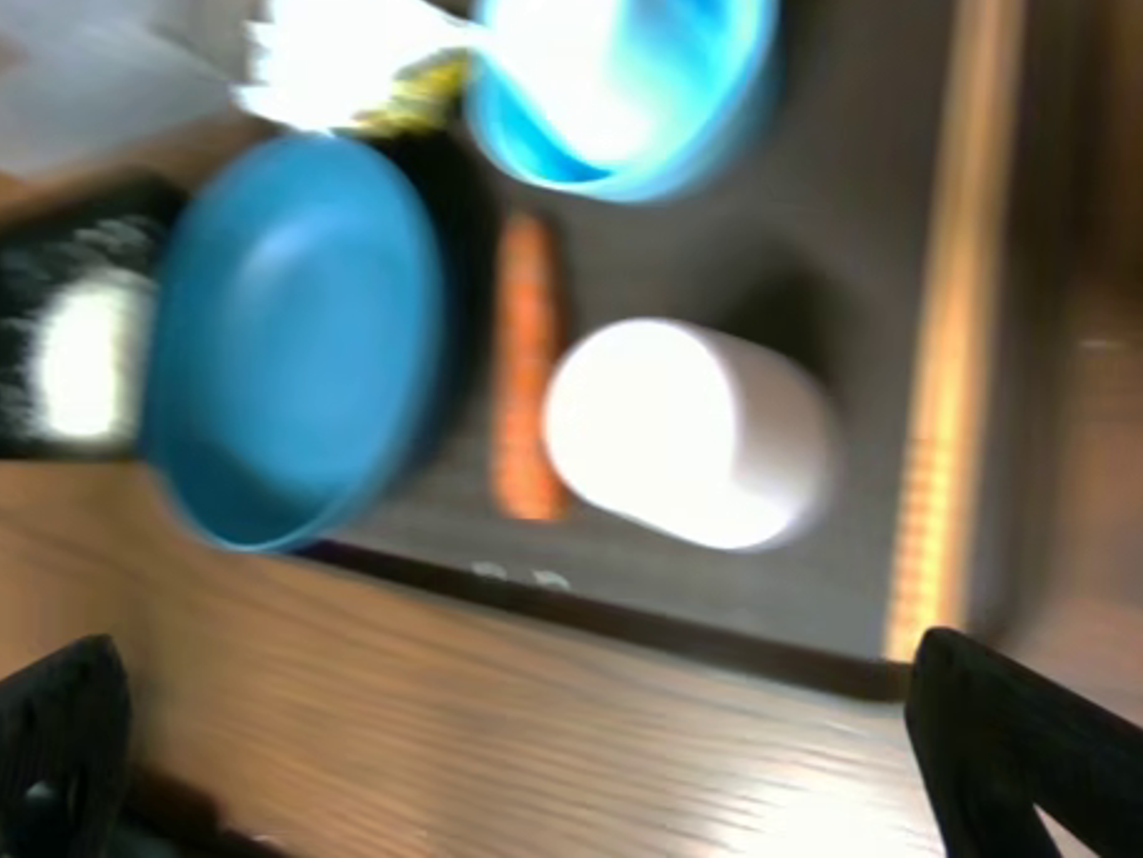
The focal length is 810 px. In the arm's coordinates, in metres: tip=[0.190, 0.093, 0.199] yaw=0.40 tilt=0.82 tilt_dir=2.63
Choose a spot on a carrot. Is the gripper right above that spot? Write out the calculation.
Carrot: at (532, 497)
Going straight down, the gripper lands at: (846, 613)
Error right in the picture ≈ -0.115 m
Error up in the picture ≈ 0.042 m
Picture right, in the arm's axes = (cos(yaw), sin(yaw)) = (cos(0.40), sin(0.40)) = (0.921, 0.389)
Picture up, in the arm's axes = (-sin(yaw), cos(yaw)) = (-0.389, 0.921)
Move = error right · picture right + error up · picture up = -0.115 · (0.921, 0.389) + 0.042 · (-0.389, 0.921) = (-0.122, -0.006) m
New position = tip + move = (0.190, 0.093) + (-0.122, -0.006) = (0.068, 0.087) m
Length of the move = √((-0.122)² + (-0.006)²) = 0.122 m
Lined up (within 0.02 m)? 0.122 ≥ 0.02, so no
